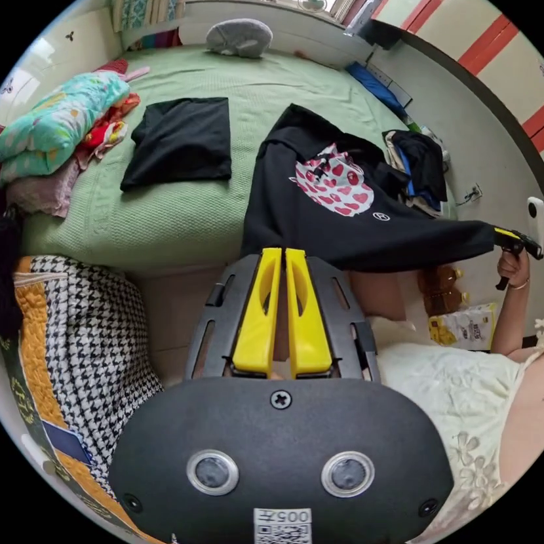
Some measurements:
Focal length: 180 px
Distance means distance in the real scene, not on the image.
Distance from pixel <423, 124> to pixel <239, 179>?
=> Best guess: 64.4 in.
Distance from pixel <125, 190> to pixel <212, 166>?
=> Best guess: 9.5 in.
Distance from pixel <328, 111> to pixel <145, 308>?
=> Best guess: 48.1 in.
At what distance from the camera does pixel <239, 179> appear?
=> About 17.9 in.
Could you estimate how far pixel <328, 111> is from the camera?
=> Around 24.6 in.
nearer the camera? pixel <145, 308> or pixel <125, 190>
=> The nearer one is pixel <125, 190>.
